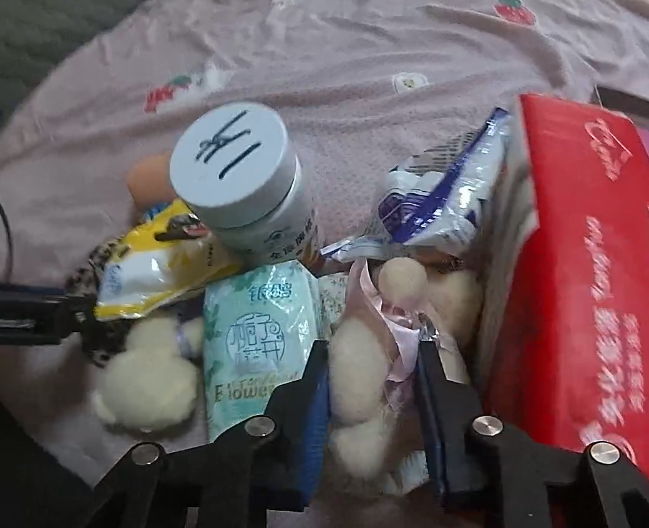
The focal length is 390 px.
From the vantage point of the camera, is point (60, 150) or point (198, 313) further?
point (60, 150)

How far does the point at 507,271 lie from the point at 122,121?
365 mm

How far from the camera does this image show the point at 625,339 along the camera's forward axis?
8.4cm

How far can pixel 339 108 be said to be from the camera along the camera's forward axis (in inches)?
11.13

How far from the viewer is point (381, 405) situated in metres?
0.113

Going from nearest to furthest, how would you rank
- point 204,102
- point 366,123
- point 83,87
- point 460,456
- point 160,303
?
point 460,456, point 160,303, point 366,123, point 204,102, point 83,87

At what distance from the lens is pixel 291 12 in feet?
1.348

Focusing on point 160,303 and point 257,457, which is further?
point 160,303

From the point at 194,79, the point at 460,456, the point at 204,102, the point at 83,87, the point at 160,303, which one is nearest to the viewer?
the point at 460,456

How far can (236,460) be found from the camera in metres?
0.070

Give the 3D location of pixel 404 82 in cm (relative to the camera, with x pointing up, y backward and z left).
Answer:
(15.3, -29.4, -6.4)

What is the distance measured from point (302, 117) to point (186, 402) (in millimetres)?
216

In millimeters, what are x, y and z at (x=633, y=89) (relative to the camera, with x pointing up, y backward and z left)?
(173, -258, -298)

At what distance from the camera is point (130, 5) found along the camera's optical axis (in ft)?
1.840

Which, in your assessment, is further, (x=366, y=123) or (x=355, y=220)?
(x=366, y=123)

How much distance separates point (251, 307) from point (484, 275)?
9.6cm

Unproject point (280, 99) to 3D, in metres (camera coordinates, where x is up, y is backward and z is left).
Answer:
(0.129, -0.285, 0.038)

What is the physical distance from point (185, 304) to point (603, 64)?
42.4cm

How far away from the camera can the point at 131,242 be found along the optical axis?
0.639 ft

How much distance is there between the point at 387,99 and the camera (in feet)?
0.932

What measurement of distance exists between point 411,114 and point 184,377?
23.6 centimetres

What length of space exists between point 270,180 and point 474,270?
87 millimetres

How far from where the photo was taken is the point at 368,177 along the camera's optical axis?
0.244 metres
